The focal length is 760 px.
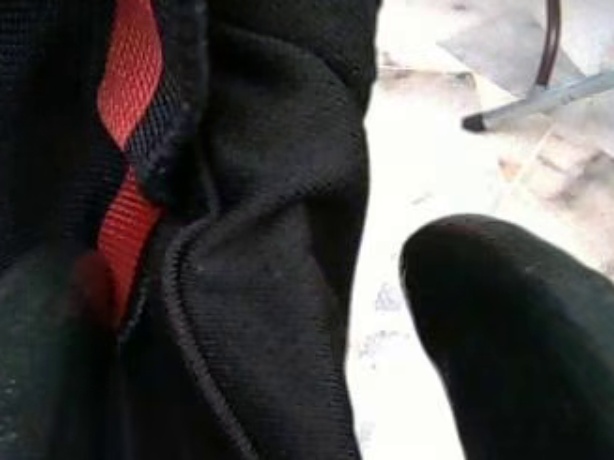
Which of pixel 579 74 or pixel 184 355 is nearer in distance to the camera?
pixel 184 355

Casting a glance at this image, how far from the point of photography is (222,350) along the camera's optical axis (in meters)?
0.08

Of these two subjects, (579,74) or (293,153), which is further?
(579,74)

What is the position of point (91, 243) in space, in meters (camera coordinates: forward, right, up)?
(0.102, -0.030, -0.002)

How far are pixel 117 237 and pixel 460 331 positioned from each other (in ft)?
0.14

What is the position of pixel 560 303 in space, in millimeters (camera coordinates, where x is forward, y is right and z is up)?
(76, 24, -7)

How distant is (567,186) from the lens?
117.6cm

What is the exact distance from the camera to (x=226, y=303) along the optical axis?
7.9cm

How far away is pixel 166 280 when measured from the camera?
0.08 m

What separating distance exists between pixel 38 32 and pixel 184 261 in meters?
0.04

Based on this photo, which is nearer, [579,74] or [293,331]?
[293,331]

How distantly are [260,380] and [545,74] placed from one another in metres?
1.21

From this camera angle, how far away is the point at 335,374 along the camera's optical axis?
81mm

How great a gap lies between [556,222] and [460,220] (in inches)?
42.94

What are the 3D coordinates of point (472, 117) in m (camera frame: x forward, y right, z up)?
(1.153, 0.234, 0.160)

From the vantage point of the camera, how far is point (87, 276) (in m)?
0.08

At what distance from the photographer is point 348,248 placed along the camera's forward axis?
3.77 inches

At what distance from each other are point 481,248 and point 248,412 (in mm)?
34

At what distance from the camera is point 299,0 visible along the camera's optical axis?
0.295 ft

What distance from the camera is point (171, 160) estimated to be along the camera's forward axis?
3.42 inches
